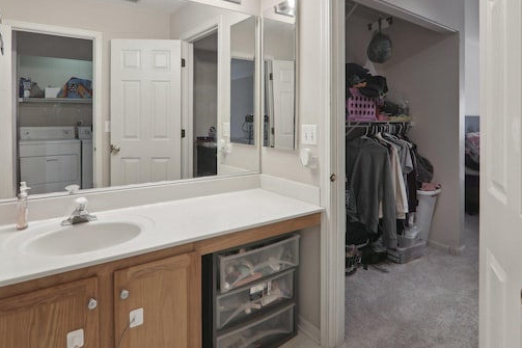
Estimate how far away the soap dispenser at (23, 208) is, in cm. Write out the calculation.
Edges: (24, 181), (22, 229)
True size ≈ 21.6 cm
Size in pixels = √((24 - 22)² + (229 - 181)²) = 48 px
Focal length ≈ 310 px
Depth = focal length · true size / size in pixels = 310 · 21.6 / 48 = 139.5 cm
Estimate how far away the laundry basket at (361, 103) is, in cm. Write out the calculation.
Edges: (356, 88), (356, 122)
True size ≈ 30.5 cm
Size in pixels = 122 - 88 = 34 px
Depth = focal length · true size / size in pixels = 310 · 30.5 / 34 = 278.1 cm
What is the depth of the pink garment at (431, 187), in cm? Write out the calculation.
Edges: (420, 186), (440, 186)
True size ≈ 20.7 cm
Size in pixels = 440 - 420 = 20 px
Depth = focal length · true size / size in pixels = 310 · 20.7 / 20 = 320.9 cm
